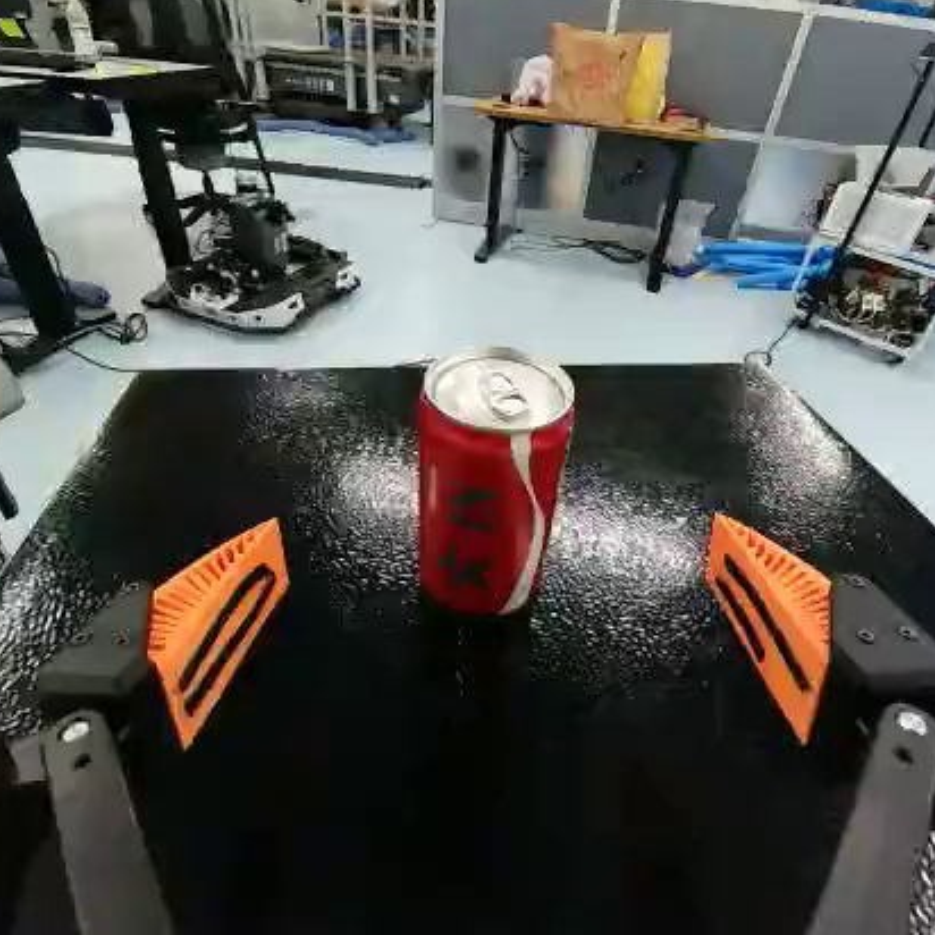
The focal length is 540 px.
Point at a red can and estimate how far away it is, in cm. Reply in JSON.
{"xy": [486, 504], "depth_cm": 19.4}
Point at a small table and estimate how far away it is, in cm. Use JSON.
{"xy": [600, 123], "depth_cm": 213.4}
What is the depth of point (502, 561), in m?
0.214
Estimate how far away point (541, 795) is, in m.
0.179
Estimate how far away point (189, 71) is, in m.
1.692
